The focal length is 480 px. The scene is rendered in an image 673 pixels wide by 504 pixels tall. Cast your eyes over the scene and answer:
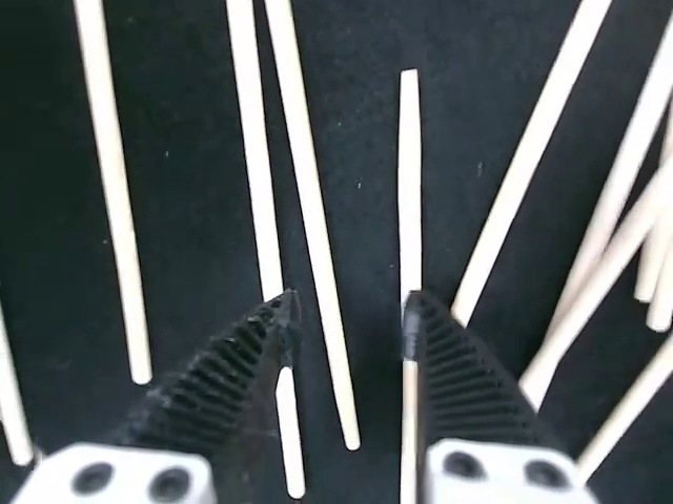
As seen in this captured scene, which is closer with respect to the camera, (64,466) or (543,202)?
(64,466)

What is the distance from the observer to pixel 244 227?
0.436 feet

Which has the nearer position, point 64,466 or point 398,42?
point 64,466

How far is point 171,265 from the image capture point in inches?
5.40

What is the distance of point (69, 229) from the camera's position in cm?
13.4

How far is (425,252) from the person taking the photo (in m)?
0.135

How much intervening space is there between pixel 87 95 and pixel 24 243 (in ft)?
0.154

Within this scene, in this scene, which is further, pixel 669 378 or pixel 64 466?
pixel 669 378

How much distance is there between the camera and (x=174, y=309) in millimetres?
142

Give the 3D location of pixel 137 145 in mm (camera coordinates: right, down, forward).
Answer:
(-51, -26, 126)

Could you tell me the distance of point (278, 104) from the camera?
0.122 metres

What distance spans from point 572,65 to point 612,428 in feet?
0.368

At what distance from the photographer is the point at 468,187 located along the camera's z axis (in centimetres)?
12.9

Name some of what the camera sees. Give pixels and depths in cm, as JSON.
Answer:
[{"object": "chopstick", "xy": [317, 242], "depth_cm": 13.4}]

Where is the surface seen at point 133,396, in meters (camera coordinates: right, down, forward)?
(-0.062, 0.048, 0.152)

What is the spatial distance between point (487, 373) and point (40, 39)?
0.130 meters

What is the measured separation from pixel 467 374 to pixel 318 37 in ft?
0.279

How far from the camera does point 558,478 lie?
2.90 inches
